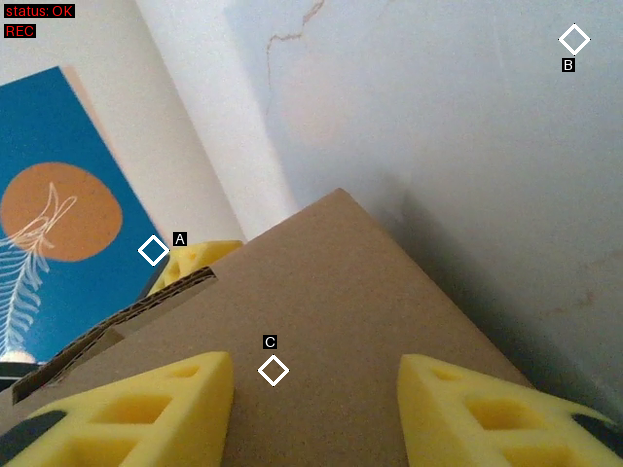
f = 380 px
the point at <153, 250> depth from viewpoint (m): 0.671
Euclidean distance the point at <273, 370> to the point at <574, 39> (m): 0.092
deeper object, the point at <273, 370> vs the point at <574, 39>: point at <273, 370>
